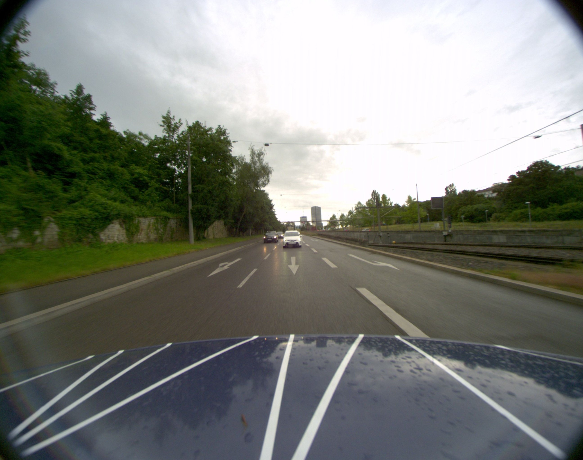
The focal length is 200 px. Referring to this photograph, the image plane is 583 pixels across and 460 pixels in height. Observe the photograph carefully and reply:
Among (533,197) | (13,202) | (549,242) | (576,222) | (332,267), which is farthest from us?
(533,197)

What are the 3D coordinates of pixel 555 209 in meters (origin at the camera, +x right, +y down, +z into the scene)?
(44.27, -3.78, 34.47)

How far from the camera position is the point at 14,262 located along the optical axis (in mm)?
8066

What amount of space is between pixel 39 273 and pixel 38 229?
472 centimetres

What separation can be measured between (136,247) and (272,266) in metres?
11.0

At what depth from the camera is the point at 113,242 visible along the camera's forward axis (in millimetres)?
14087

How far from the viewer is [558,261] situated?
920 centimetres

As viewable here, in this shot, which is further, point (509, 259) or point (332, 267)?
point (509, 259)

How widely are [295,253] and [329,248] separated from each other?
13.8 feet

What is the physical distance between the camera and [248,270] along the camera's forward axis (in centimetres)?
901

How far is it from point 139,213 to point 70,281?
11354 mm

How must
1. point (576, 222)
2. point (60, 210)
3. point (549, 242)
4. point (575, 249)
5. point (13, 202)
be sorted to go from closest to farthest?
point (13, 202), point (60, 210), point (575, 249), point (549, 242), point (576, 222)

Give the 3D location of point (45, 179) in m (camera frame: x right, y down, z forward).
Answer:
(-15.71, -3.37, 12.99)

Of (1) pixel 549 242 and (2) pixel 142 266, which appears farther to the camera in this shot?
(1) pixel 549 242

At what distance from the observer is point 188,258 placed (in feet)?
40.2

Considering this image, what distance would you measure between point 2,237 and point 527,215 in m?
64.5

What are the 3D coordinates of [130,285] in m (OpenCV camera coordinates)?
(-5.05, 1.66, 6.38)

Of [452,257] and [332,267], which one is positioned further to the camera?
[452,257]

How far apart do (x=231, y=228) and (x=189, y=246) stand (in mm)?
23956

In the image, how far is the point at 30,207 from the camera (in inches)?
374

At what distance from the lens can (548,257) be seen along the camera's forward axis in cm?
1108

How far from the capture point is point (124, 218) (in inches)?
591

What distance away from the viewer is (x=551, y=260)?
9773 millimetres
